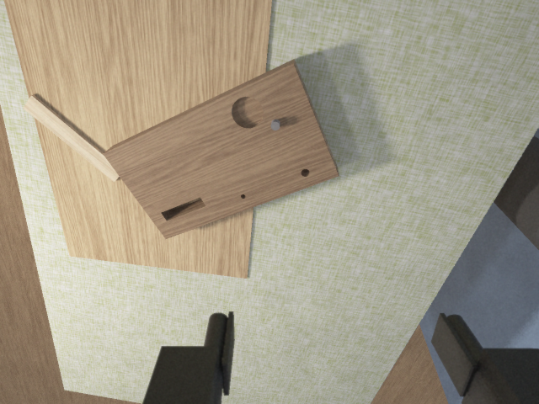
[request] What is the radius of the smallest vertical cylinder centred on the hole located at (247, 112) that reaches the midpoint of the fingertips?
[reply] 6.3 cm
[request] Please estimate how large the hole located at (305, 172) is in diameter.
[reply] 0.8 cm
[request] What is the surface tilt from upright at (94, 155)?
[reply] 89°
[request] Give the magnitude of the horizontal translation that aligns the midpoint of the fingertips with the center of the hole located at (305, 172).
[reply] 3.6 cm
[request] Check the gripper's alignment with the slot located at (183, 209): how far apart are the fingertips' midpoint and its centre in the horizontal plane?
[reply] 15.4 cm
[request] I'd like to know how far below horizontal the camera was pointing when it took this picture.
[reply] 59°
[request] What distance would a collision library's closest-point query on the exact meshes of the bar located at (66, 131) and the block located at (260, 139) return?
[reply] 0.6 cm
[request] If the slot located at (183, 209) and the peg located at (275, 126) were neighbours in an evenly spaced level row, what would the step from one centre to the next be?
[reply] 13.4 cm
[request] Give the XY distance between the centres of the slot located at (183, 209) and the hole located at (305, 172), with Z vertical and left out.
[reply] 13.2 cm
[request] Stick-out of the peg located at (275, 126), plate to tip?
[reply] 0.7 cm
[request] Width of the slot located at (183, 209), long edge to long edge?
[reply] 1.1 cm
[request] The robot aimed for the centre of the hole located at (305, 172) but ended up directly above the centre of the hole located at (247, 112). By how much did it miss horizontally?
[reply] 7.7 cm
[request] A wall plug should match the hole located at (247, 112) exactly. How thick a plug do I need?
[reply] 2.8 cm
